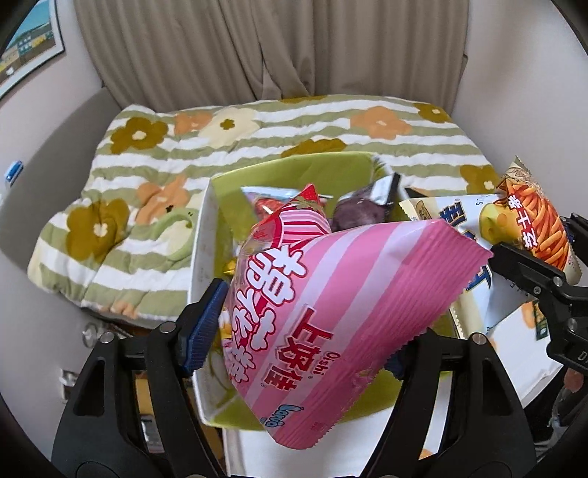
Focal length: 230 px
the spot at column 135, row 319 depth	49.3 centimetres
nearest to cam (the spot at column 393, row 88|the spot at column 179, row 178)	the spot at column 179, row 178
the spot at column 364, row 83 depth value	107.1 centimetres
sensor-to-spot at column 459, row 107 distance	96.2 centimetres
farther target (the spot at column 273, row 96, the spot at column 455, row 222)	the spot at column 273, row 96
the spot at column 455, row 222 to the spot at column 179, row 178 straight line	86.2 centimetres
